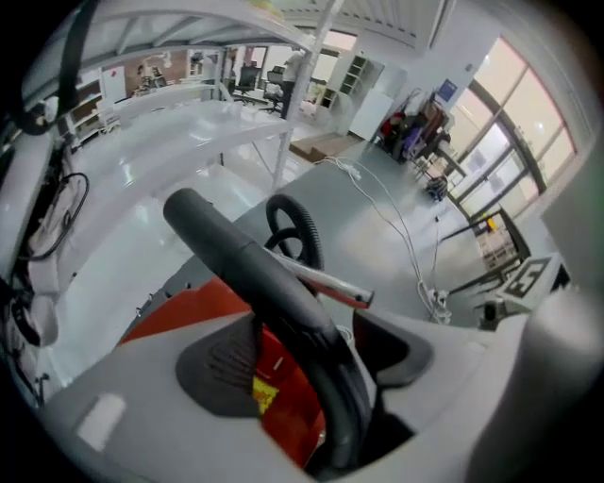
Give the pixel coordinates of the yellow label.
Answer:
(262, 391)

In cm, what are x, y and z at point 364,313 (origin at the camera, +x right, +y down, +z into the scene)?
(4.4, 5.4, 9.5)

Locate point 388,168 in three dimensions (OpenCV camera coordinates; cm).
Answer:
(125.6, -111.2, 184.9)

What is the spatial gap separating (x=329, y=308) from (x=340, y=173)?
110.4 cm

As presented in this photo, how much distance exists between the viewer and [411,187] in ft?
5.811

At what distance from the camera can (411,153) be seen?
7.518 ft

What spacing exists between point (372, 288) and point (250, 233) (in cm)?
64.4

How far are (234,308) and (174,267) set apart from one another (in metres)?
0.660

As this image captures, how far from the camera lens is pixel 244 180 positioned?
0.921 metres

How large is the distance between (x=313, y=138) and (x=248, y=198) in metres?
1.944

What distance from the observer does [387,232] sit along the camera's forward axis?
939 millimetres

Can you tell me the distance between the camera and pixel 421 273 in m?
0.846

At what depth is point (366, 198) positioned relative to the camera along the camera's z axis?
108.2 centimetres

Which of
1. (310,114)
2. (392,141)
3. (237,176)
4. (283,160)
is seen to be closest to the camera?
(283,160)

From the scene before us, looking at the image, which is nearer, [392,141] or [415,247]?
[415,247]

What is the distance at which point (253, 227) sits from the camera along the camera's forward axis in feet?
2.039

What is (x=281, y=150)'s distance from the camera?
66.4 cm

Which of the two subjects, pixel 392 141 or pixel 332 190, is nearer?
pixel 332 190
